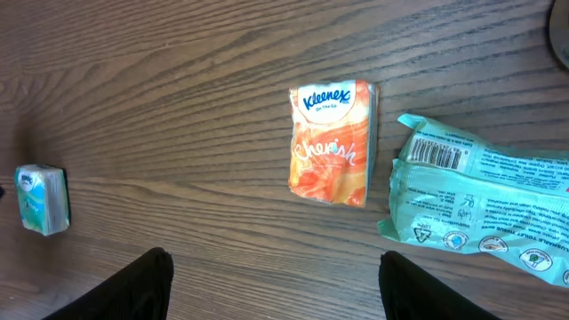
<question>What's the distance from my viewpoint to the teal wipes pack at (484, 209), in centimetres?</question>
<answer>15.1 cm</answer>
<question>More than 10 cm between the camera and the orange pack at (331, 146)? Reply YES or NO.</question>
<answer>YES</answer>
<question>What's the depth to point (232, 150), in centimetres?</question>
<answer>23.8 cm</answer>
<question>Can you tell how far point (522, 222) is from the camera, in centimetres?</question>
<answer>14.6 cm</answer>
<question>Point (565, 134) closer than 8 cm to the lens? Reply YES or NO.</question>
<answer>NO</answer>
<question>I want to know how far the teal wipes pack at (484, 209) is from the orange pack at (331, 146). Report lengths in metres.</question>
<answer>0.088 m</answer>
